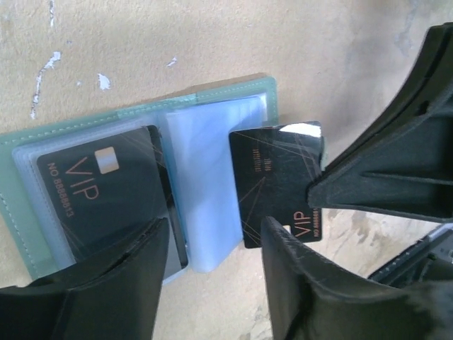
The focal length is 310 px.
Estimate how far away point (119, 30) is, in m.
0.141
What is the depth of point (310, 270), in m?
0.081
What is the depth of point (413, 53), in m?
0.291
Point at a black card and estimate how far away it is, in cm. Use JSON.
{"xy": [276, 151], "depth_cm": 18.0}
